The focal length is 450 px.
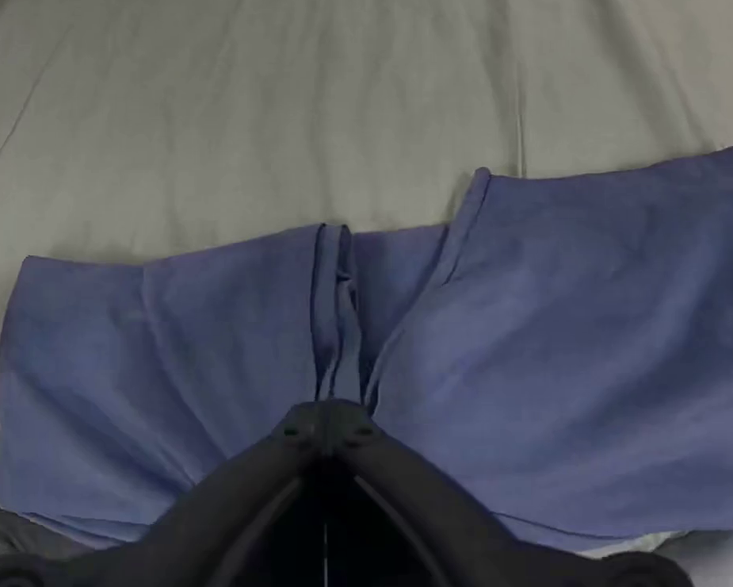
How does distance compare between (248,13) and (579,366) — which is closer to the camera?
(579,366)

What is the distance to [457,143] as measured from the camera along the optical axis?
9.08 inches

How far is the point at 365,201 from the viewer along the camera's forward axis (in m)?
0.231

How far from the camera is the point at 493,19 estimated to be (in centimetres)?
25.5

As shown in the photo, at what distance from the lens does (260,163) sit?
255 mm

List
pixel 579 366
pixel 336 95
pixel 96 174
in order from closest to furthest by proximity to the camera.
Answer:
1. pixel 579 366
2. pixel 336 95
3. pixel 96 174

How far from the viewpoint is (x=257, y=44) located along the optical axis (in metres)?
0.295

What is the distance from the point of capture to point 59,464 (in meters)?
0.199

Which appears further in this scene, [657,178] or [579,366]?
[657,178]

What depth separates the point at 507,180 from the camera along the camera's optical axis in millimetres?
213

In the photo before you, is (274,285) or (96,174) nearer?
(274,285)

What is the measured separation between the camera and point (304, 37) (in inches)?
11.26

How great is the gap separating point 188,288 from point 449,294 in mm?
133

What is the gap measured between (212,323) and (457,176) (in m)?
0.145

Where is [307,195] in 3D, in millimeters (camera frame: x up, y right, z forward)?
(53, -32, 240)

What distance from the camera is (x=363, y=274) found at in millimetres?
213

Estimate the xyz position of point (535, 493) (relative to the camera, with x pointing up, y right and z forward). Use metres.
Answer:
(-0.083, 0.070, 0.169)

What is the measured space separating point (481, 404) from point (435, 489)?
4.31 inches

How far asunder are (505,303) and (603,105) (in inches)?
5.29

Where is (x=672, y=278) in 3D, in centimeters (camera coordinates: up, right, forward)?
(0.1, 13.7, 17.4)

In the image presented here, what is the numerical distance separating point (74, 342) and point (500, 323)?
0.223 metres

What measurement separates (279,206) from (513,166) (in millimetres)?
128

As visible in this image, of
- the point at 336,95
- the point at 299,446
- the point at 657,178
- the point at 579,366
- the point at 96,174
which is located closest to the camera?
the point at 299,446
